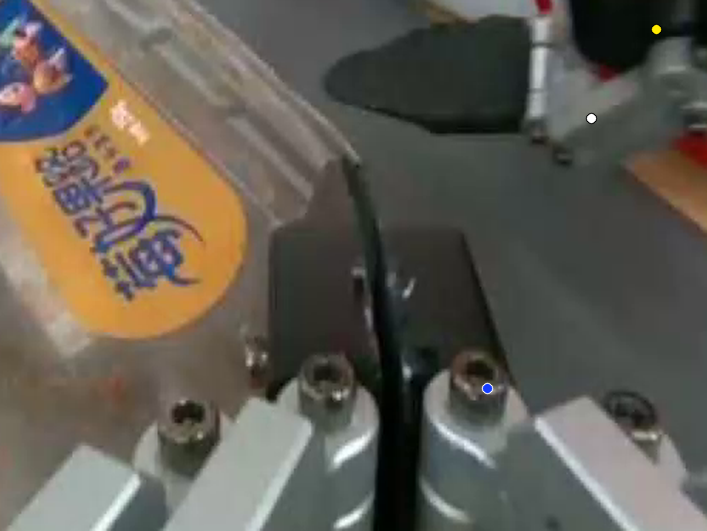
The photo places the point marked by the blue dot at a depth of 3.7 inches.
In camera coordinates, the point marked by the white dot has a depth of 6.7 inches.
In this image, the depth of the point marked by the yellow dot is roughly 5.8 inches.
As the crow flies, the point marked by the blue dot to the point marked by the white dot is 3.7 inches.
